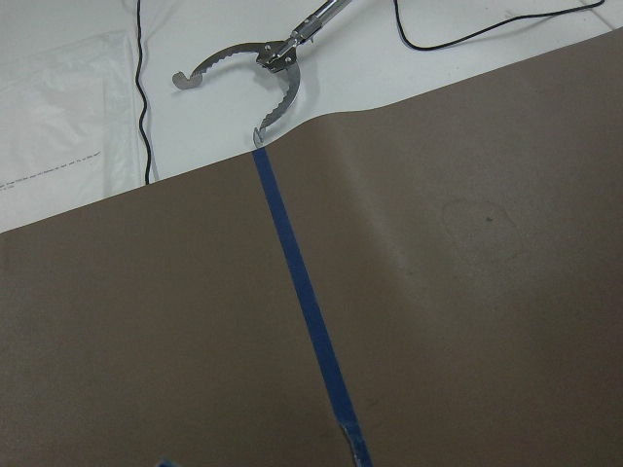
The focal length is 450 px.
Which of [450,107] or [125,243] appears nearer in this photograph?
[125,243]

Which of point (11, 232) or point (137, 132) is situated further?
point (137, 132)

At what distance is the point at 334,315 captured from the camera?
0.260 meters

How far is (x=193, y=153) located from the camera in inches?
19.15

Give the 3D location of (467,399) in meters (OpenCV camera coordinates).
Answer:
(0.078, 0.082, 0.227)

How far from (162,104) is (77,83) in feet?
0.441

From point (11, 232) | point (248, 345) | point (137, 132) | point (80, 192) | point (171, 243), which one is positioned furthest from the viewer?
point (137, 132)

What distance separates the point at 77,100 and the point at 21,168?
0.358ft

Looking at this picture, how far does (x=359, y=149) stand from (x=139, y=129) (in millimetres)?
309

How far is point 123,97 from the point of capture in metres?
0.548

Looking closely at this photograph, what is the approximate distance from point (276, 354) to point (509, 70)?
267mm

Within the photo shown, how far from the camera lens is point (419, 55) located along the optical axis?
52.0 cm

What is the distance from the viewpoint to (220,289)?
0.279 m

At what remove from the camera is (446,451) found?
0.217 m

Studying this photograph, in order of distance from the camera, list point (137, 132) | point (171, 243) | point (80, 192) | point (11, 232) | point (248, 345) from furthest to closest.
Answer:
point (137, 132), point (80, 192), point (11, 232), point (171, 243), point (248, 345)

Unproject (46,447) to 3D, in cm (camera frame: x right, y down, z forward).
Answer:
(-14.5, 11.5, 24.5)

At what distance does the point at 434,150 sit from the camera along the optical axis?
310 millimetres

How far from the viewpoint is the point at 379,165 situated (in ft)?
1.016

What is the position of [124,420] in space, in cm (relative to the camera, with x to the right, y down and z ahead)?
(-10.3, 10.1, 24.7)

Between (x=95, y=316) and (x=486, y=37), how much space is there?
0.498 meters

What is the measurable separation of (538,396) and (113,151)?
468 mm

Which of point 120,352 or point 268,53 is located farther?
point 268,53

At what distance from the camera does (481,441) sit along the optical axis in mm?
217
